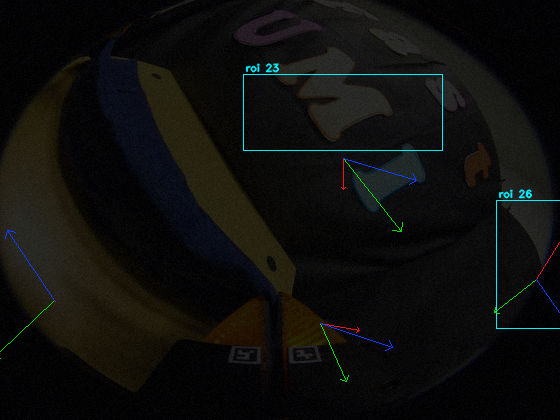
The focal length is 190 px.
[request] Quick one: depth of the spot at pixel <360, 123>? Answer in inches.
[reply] 19.3 inches
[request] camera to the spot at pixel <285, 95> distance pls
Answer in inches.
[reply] 18.6 inches
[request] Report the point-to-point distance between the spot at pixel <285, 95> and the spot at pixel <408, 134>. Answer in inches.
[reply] 17.4 inches
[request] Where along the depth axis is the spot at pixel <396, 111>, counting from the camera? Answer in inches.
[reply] 18.1 inches
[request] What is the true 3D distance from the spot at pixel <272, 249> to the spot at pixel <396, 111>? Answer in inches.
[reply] 27.9 inches
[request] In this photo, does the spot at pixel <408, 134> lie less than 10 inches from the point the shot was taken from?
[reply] no
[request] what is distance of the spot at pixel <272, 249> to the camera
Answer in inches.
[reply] 25.0 inches
